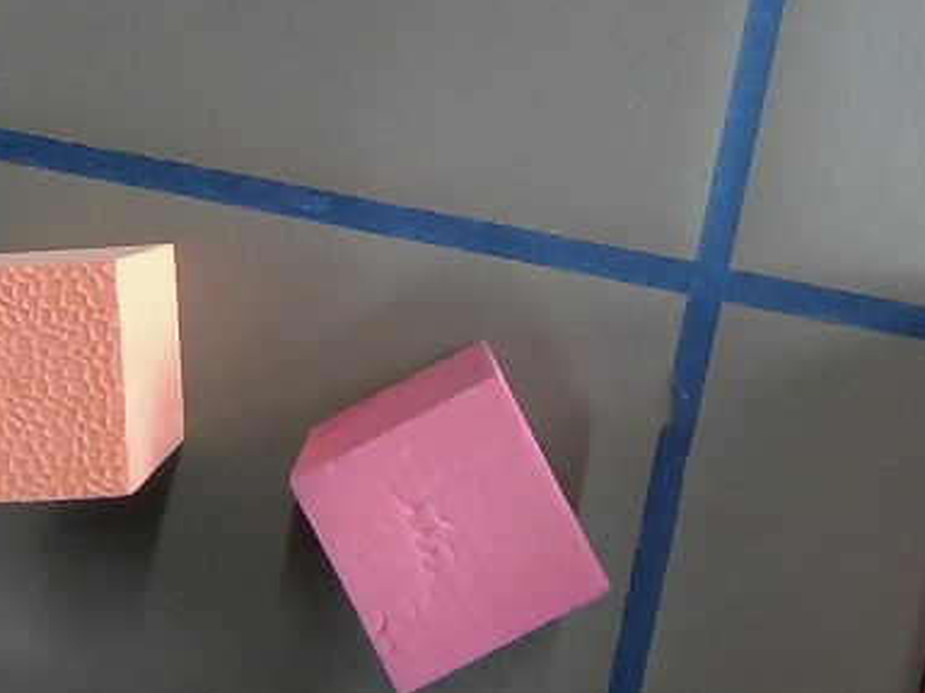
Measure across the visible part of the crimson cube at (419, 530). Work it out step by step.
Actual span ≈ 6.1 cm
Opposite edges: (335, 573), (550, 463)
Apparent span = √((550 - 335)² + (573 - 463)²) = 242 px
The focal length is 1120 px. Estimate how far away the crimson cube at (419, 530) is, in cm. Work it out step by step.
Distance from the camera = focal length · actual span / apparent span = 1120 · 6.1 / 242 = 28.2 cm
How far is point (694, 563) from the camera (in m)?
0.33
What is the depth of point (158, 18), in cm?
34.0
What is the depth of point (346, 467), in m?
0.28
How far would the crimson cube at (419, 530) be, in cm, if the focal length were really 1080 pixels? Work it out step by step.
Distance from the camera = focal length · actual span / apparent span = 1080 · 6.1 / 242 = 27.2 cm
